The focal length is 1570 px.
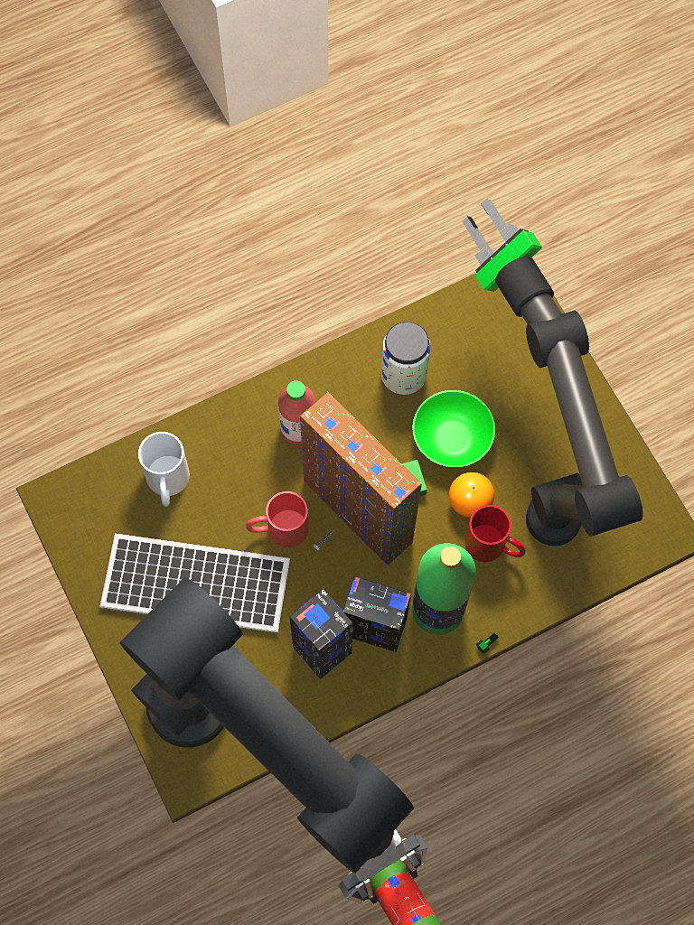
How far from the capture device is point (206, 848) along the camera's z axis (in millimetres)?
3208

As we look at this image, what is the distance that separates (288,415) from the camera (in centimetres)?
261.4

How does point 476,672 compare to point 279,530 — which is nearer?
point 279,530

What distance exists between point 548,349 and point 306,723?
768mm

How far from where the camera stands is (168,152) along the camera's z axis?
3767 mm

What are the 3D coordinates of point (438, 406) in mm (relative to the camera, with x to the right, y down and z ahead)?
(160, -97, 2735)

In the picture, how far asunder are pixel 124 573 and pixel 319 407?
1.559 feet

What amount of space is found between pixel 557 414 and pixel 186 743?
2.814ft

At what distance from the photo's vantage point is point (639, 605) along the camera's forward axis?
3.389 m

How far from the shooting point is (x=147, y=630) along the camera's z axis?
1891 mm

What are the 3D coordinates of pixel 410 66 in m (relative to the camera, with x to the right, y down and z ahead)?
(0.157, -0.974, 3.854)

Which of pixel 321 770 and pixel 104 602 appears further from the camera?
pixel 104 602

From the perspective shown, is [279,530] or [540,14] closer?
[279,530]

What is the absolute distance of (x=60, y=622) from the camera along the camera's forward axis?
11.051 feet

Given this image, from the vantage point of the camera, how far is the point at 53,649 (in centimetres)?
334.8

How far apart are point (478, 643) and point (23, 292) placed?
158.2 cm

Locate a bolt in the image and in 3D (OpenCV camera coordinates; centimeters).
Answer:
(486, 643), at (23.1, 30.0, 259.5)

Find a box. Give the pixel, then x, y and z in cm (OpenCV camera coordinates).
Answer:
(359, 478), at (1.9, 2.4, 240.2)

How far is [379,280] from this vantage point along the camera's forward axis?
3.653 m
